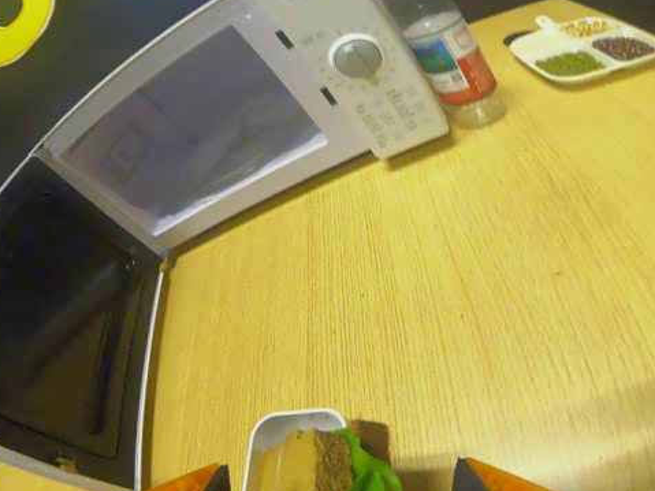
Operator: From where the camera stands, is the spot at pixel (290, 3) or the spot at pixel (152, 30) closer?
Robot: The spot at pixel (290, 3)
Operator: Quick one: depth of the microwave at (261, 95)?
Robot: ~43.6 centimeters
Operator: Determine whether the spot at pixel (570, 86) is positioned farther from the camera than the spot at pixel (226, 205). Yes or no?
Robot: No
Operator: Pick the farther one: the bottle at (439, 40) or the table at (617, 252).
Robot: The bottle
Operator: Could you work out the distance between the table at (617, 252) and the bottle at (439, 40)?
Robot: ~24.9 centimeters
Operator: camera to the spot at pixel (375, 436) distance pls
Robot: ~25.1 centimeters
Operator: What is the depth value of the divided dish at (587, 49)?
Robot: ~39.2 centimeters
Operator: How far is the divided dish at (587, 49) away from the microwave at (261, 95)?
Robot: ~36.0 centimeters
